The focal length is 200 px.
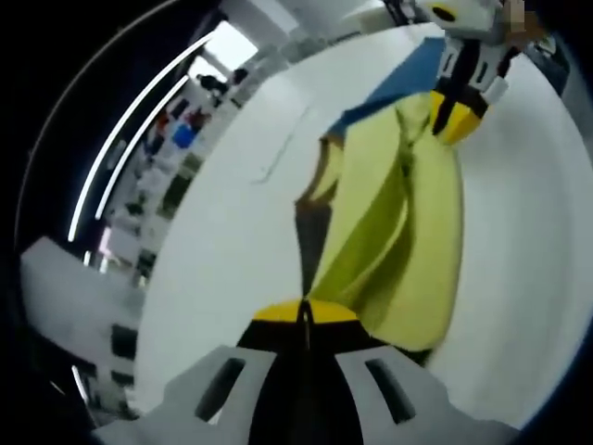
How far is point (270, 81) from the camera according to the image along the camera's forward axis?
34.66 inches

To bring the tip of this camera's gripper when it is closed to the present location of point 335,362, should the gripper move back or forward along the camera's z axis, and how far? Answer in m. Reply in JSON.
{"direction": "back", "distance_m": 0.072}

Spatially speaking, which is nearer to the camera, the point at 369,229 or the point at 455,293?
the point at 455,293

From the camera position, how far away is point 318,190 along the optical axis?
0.262 meters

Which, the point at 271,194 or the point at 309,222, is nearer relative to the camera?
the point at 309,222

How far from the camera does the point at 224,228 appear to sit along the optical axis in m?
0.386

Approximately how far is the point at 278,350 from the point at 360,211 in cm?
15.5

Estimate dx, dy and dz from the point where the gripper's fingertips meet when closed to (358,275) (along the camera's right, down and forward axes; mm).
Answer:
(54, 4, 50)

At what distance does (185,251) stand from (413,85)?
2.163ft

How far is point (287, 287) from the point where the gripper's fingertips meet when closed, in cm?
11.0

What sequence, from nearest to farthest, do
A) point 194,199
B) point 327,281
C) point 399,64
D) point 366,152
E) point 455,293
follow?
point 455,293 → point 327,281 → point 366,152 → point 399,64 → point 194,199

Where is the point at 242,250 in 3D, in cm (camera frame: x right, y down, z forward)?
(-10.1, 5.6, 31.5)

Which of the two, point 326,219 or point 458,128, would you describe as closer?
point 458,128

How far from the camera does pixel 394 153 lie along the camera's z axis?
0.627 feet

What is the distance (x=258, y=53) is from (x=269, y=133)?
249.1 cm

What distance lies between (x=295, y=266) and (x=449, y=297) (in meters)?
0.174

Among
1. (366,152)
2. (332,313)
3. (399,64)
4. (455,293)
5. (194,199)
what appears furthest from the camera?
(194,199)

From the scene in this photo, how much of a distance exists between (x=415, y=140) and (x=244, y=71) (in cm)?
301.7

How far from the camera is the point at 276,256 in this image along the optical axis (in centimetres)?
26.2

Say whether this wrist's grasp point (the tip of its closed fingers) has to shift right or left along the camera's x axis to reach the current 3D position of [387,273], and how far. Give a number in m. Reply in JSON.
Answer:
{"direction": "right", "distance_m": 0.078}

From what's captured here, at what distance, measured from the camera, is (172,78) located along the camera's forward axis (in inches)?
149.46

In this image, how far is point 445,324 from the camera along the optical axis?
108 millimetres

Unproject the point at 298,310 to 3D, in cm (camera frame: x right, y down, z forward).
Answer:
(-0.2, 5.0, 9.7)

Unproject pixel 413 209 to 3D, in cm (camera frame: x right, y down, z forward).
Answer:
(10.8, -0.8, 17.2)

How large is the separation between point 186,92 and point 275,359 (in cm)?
658.5

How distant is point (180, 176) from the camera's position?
2.603m

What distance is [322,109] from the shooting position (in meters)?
0.373
